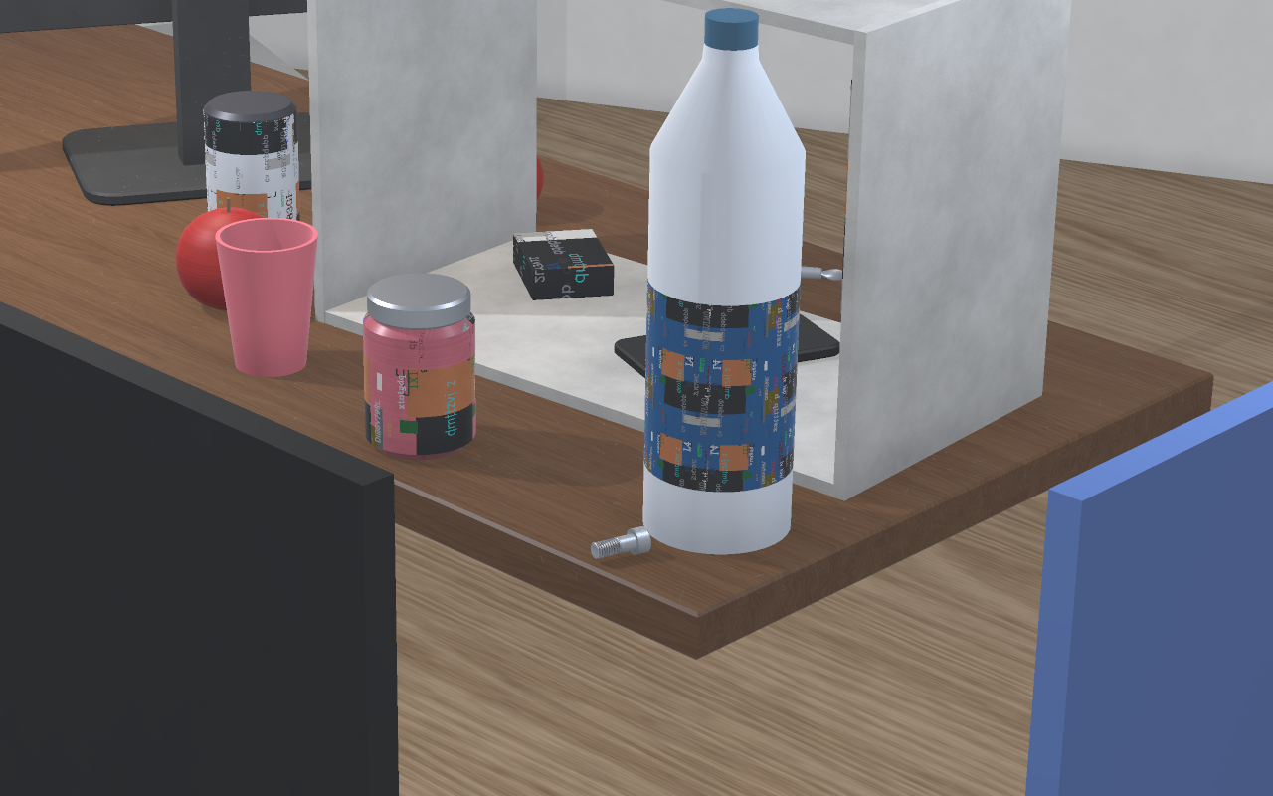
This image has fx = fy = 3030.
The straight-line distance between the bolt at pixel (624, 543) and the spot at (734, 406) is 0.3 feet.
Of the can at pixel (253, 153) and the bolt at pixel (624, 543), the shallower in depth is the bolt.
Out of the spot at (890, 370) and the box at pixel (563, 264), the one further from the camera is the box at pixel (563, 264).
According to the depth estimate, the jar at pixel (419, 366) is 6.1 feet from the camera.
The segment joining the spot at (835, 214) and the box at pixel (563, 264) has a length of 7.3 feet.
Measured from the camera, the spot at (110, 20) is 7.7 feet away.
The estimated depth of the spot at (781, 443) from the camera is 5.8 feet.
